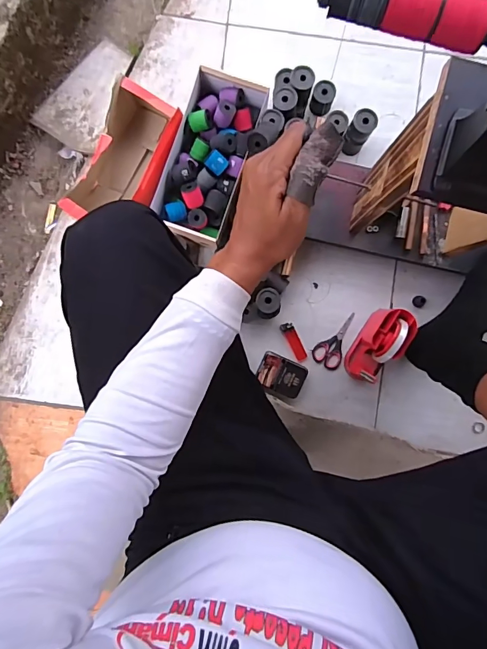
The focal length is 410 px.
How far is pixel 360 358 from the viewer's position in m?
0.80

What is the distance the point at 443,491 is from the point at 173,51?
90.2 centimetres

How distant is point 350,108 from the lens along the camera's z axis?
824 millimetres

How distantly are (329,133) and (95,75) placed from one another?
0.70 meters

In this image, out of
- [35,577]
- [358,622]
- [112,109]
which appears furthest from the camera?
[112,109]

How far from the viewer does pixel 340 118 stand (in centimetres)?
78.9

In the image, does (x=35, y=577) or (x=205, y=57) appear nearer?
(x=35, y=577)

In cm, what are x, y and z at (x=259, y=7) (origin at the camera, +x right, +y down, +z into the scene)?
(3.3, -63.8, 83.2)

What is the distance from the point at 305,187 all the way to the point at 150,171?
17.94 inches

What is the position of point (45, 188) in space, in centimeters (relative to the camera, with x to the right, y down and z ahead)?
(-41.2, -28.3, 85.8)

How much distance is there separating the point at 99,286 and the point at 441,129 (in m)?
0.41

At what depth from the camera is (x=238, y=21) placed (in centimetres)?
83.1

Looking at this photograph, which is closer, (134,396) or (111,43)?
(134,396)

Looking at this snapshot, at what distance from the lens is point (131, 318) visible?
444 mm

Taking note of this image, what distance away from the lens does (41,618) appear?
23.5 centimetres

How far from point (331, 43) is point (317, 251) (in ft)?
1.40

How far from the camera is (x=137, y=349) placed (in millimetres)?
418

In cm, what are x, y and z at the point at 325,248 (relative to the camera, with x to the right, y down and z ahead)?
(16.7, -15.4, 84.0)

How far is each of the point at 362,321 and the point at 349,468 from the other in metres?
0.30

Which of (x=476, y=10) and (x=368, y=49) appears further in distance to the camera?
(x=368, y=49)

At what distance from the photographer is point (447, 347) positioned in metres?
0.74

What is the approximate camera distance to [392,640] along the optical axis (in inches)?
14.09

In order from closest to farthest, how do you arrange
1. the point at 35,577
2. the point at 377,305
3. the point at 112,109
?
the point at 35,577, the point at 112,109, the point at 377,305
